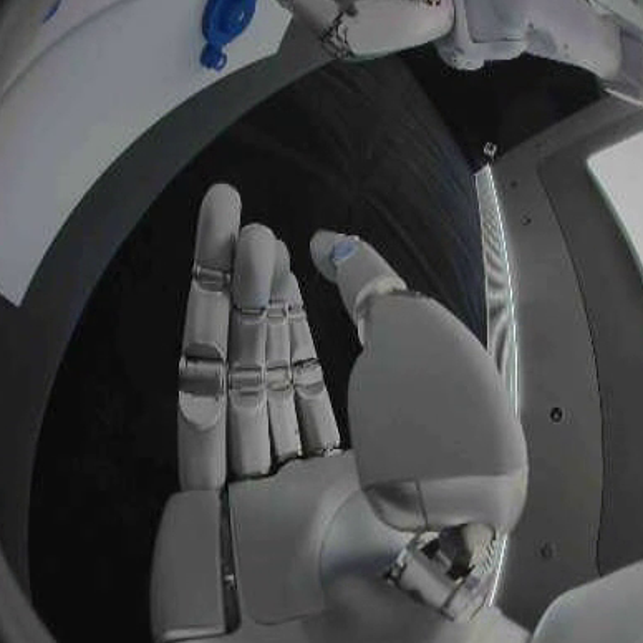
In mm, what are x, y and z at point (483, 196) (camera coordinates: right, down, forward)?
(1962, -1256, 2148)

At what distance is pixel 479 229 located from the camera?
197.9cm

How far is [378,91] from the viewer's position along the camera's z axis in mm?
1239

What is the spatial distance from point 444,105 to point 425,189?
5.480 ft

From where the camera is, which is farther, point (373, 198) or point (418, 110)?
point (418, 110)

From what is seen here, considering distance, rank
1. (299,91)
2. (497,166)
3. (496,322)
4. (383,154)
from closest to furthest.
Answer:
(299,91)
(383,154)
(496,322)
(497,166)

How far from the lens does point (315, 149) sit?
834 mm

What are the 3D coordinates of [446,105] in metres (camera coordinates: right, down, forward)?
(1.438, -2.088, 1.930)

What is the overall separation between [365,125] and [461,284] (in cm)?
107.1

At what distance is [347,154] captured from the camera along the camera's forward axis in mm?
938

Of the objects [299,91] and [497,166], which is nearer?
[299,91]

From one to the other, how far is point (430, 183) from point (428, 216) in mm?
308

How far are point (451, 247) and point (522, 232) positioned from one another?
91.9 cm

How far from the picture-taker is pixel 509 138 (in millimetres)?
1750

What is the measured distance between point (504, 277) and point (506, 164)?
1.406 m

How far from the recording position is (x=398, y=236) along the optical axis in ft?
3.434

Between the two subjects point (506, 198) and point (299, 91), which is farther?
point (506, 198)

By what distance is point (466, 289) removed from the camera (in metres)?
1.431

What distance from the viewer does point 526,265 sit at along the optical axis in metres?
1.356

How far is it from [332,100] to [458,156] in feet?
6.573

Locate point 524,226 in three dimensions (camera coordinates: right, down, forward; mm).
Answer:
(1847, -720, 1460)

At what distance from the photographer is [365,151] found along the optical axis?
1.018 metres

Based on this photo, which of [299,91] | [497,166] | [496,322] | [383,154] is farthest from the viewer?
[497,166]
